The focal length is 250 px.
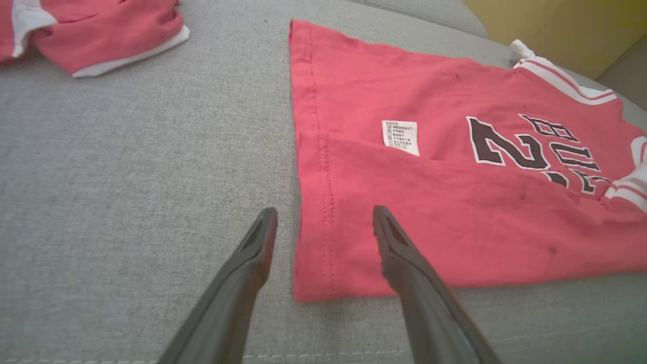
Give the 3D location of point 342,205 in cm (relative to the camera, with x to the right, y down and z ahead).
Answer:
(1.1, 1.6, 12.8)

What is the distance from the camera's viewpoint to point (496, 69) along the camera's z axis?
27.0 cm

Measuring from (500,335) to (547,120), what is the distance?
0.727ft

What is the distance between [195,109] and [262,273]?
12.1 centimetres

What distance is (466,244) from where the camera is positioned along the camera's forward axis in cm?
13.8

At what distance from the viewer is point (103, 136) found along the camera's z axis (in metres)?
0.133

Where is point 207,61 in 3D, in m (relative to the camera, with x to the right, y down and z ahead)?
(-0.085, -0.085, 0.183)

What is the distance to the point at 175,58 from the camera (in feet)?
0.586

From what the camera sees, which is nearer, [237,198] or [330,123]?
[237,198]

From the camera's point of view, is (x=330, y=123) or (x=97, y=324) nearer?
(x=97, y=324)

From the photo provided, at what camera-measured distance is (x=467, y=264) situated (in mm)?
133

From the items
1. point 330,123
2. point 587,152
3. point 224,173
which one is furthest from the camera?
point 587,152

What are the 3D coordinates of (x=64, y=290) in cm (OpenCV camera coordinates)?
(-10.7, 4.9, 9.7)

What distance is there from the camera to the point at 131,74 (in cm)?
16.2

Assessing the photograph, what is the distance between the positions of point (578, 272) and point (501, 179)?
0.245 ft

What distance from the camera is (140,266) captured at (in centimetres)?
10.8

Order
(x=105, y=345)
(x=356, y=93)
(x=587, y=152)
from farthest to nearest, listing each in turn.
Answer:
(x=587, y=152) > (x=356, y=93) > (x=105, y=345)

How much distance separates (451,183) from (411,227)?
1.71 inches

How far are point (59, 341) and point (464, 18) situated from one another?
2.778 ft

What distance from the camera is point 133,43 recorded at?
159mm

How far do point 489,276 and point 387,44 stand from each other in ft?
0.718

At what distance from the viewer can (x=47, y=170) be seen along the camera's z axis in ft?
0.384
